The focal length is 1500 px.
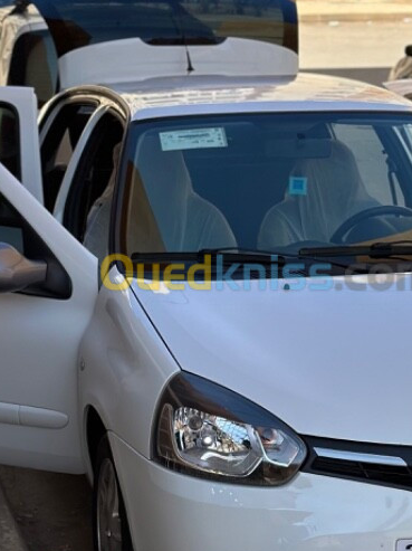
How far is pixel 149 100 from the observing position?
5.70m

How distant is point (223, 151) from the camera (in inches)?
211

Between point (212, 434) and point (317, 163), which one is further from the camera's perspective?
point (317, 163)

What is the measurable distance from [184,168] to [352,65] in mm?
17642

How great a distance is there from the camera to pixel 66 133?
22.0 ft

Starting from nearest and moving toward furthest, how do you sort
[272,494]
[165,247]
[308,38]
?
1. [272,494]
2. [165,247]
3. [308,38]

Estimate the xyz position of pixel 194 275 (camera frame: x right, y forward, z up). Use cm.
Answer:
(-4, 489, 0)

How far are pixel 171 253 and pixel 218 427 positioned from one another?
1030 millimetres

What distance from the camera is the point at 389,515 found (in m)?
4.00

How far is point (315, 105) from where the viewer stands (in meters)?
5.56

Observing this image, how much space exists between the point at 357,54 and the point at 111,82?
18173mm

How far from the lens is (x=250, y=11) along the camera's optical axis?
28.4 ft

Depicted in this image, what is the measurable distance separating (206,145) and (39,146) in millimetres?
901

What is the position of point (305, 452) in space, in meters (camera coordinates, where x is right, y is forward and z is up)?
(0.27, 4.04, -0.47)

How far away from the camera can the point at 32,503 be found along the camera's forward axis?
5956 mm

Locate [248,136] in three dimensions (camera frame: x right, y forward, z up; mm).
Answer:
(153, 5411, 498)

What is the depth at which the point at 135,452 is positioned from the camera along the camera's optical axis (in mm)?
4306

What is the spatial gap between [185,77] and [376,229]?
1.65m

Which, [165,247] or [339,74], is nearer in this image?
[165,247]

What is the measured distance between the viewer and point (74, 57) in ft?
25.1

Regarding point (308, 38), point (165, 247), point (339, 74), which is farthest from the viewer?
point (308, 38)

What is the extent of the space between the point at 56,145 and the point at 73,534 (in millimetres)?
1948

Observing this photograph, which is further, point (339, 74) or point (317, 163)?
point (339, 74)
